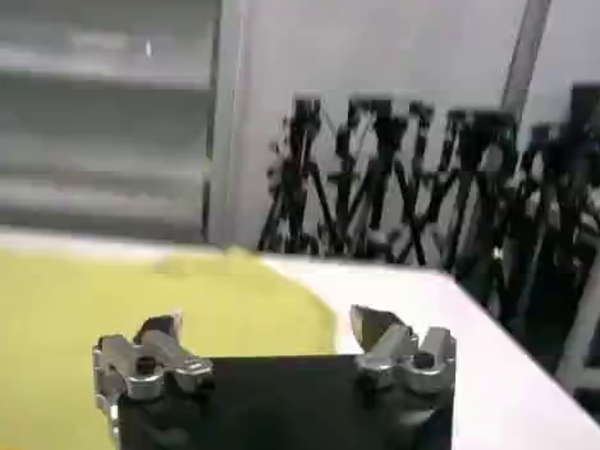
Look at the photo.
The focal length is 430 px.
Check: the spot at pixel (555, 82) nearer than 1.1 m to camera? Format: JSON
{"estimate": false}
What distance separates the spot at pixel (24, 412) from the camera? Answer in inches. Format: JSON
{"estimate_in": 10.0}
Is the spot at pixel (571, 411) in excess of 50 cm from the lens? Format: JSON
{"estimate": false}
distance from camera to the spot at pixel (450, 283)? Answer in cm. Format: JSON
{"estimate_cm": 52.7}
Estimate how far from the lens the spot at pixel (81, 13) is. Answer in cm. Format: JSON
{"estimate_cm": 131.3}
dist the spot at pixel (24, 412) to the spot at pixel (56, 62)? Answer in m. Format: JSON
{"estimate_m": 1.408}
